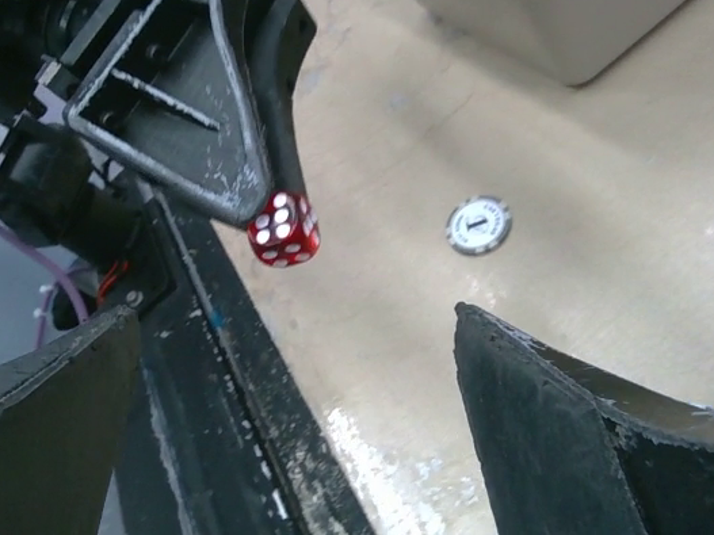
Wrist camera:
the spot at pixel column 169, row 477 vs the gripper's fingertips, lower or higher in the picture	Lower.
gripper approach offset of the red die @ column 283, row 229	3.2 centimetres.
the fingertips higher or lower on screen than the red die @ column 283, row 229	Lower.
